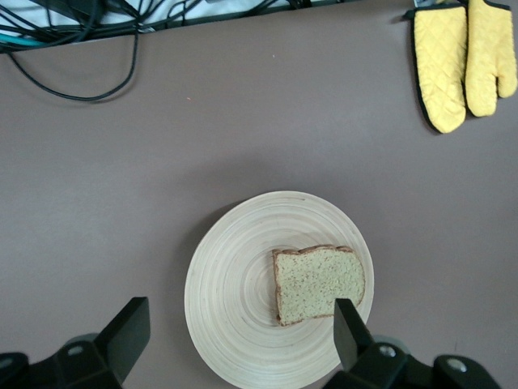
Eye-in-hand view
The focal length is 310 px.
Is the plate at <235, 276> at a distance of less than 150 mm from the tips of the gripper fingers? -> no
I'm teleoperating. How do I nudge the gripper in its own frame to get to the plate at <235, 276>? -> left: 28 mm / down: 81 mm / forward: 298 mm
